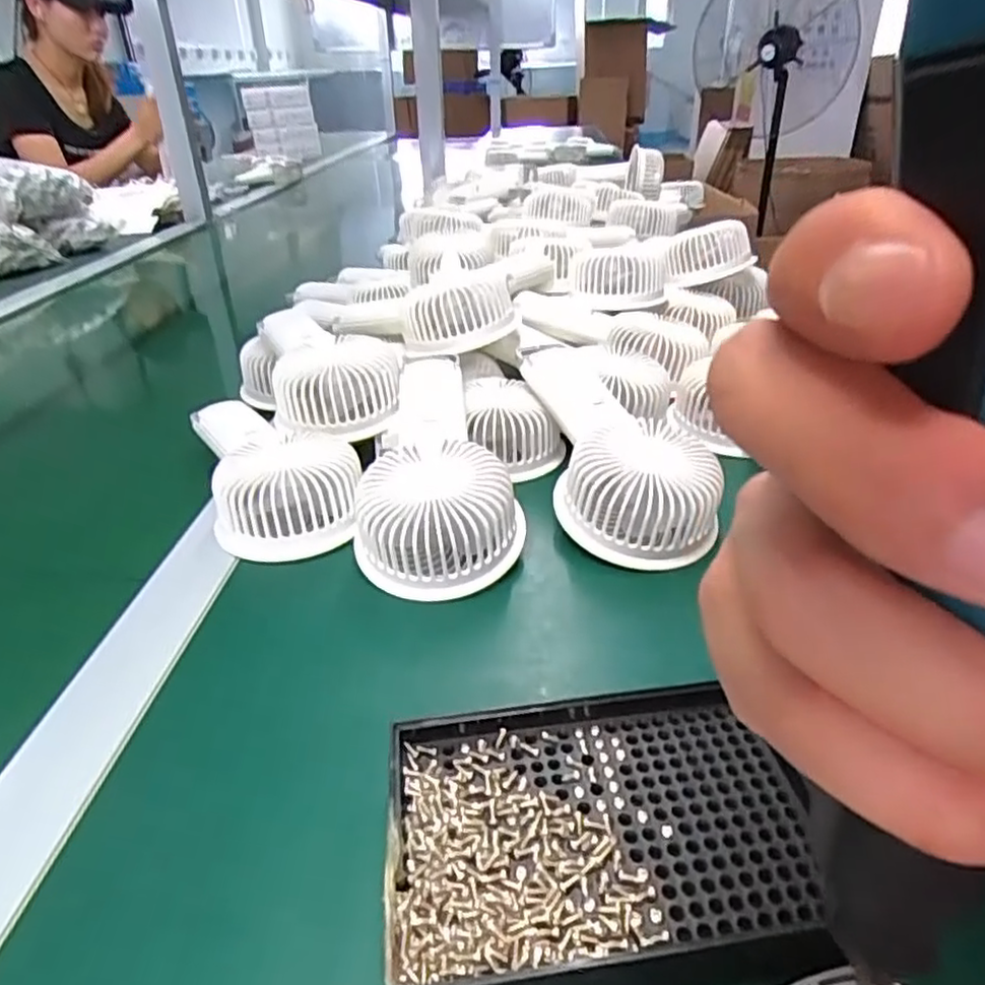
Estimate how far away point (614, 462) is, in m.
0.388
